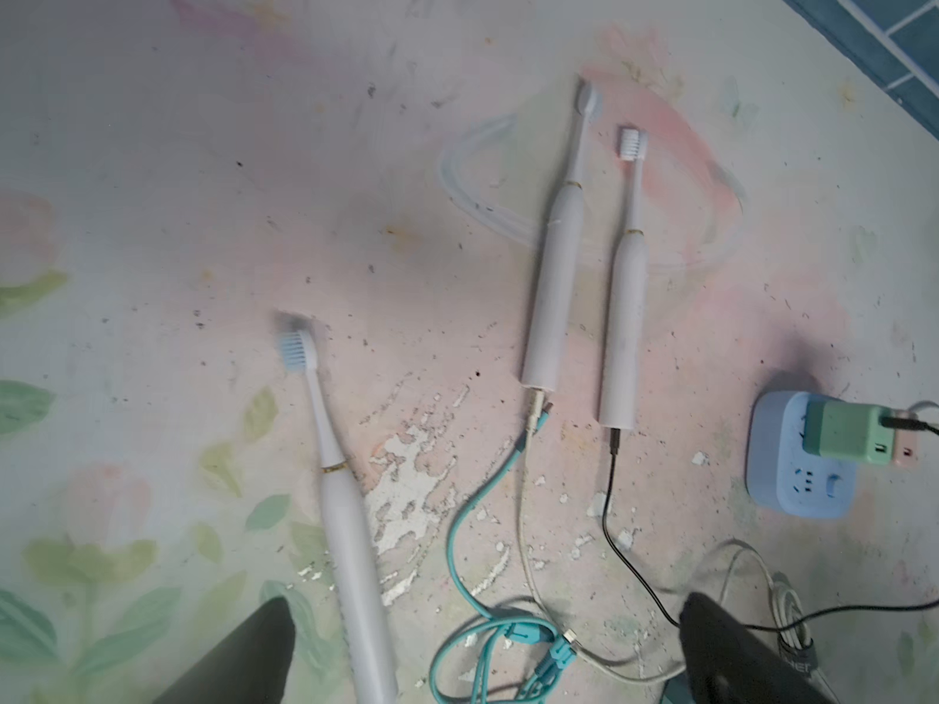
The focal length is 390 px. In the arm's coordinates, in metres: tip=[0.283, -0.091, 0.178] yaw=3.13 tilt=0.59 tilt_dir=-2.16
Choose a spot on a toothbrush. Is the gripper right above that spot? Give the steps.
Toothbrush: at (340, 494)
Going straight down, the gripper lands at: (396, 464)
Error right in the picture: about -0.033 m
Error up in the picture: about -0.010 m
Picture right, in the arm's axes = (cos(yaw), sin(yaw)) = (cos(3.13), sin(3.13)) = (-1.000, 0.012)
Picture up, in the arm's axes = (-sin(yaw), cos(yaw)) = (-0.012, -1.000)
Move = error right * picture right + error up * picture up = -0.033 * (-1.000, 0.012) + (-0.010) * (-0.012, -1.000) = (0.033, 0.010) m
Goal = tip + move = (0.283, -0.091) + (0.033, 0.010) = (0.316, -0.081) m
Distance to move = sqrt(0.033^2 + 0.010^2) = 0.034 m
Lined up (within 0.02 m)? 0.034 >= 0.02, so no
